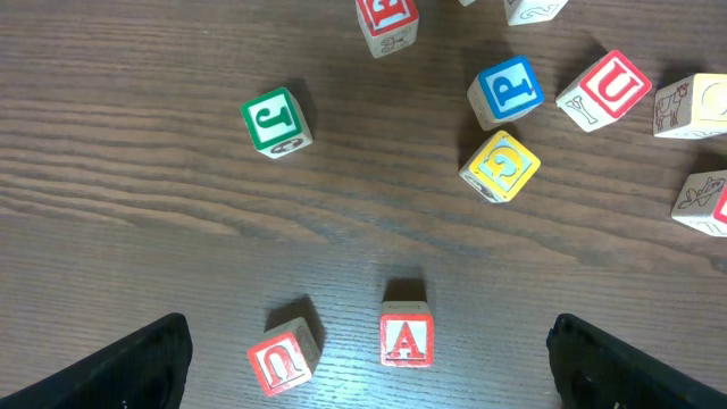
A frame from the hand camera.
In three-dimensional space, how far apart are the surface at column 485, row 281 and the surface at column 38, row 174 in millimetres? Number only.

312

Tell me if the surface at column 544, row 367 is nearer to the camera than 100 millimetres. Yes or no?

No.

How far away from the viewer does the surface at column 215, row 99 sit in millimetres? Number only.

248

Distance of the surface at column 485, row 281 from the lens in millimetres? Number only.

235

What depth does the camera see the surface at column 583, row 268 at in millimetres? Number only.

232

